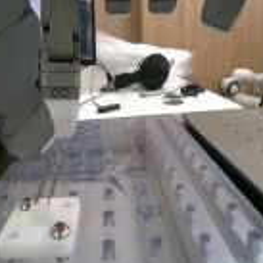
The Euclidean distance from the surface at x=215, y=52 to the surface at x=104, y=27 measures 3.7 ft.
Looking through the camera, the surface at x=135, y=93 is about 3.0 ft away.
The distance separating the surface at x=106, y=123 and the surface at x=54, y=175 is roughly 0.5 ft.
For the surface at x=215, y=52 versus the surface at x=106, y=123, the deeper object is the surface at x=215, y=52.
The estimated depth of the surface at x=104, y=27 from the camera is 8.7 ft.
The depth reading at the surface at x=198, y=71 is 8.5 ft.
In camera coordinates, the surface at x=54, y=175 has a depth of 0.7 ft.
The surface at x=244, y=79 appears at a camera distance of 8.0 ft.
